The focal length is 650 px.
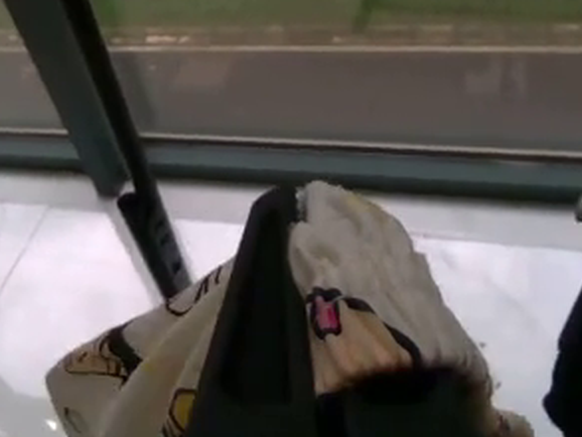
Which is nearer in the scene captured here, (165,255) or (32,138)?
(165,255)

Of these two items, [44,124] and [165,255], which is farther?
[44,124]

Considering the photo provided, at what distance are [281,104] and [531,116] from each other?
540 mm

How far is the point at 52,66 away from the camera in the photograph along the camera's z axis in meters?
1.32

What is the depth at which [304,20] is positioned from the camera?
130.3cm

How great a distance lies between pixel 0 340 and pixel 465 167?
3.616 feet

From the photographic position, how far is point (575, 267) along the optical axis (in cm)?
137.4

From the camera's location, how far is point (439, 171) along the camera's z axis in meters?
1.50

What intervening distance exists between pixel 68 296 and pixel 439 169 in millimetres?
896

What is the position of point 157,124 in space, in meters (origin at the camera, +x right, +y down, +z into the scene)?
(-0.343, -0.237, 1.607)

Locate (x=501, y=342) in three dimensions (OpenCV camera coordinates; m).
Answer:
(0.403, 0.243, 1.284)

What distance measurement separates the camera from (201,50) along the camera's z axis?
1402 millimetres

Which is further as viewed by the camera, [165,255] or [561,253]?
[561,253]

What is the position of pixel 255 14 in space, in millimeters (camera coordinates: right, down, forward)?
(-79, -413, 1308)

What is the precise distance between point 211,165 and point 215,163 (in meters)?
0.01

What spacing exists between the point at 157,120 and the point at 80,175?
28.3 cm

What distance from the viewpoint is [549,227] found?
56.98 inches

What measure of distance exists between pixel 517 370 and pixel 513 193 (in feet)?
1.39

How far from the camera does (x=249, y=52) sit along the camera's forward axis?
1387mm

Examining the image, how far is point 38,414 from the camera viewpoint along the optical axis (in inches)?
47.87

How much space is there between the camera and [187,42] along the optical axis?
1.39 m
